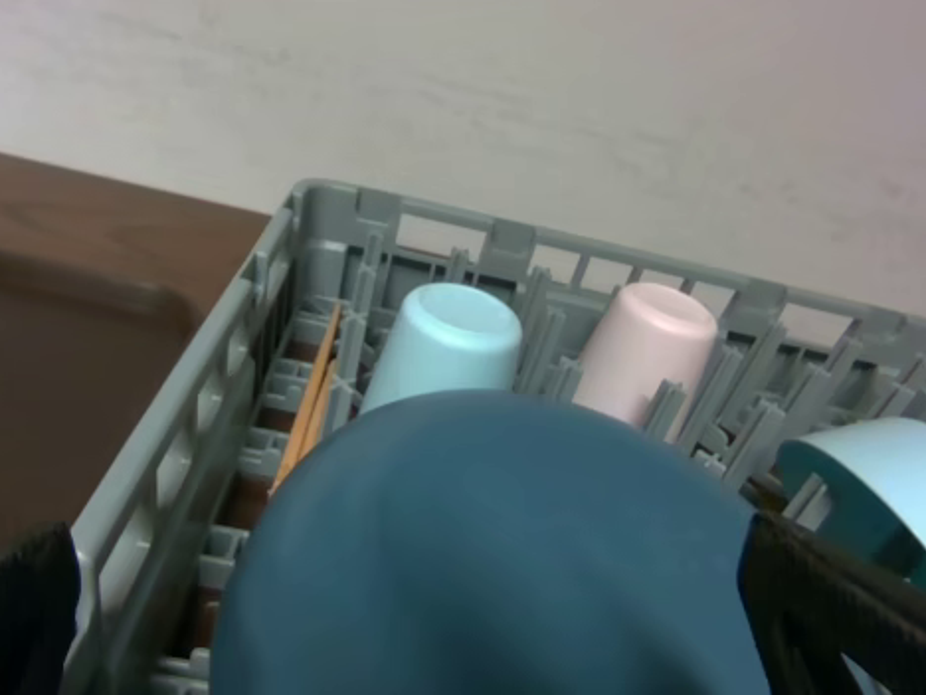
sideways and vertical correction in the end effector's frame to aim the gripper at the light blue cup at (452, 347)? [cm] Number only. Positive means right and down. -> (+1.5, +4.7)
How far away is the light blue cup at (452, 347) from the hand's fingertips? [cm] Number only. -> 18.1
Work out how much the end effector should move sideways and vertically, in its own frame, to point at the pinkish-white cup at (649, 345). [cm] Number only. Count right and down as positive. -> (+12.3, +7.4)
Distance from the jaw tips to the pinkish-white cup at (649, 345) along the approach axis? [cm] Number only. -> 23.5
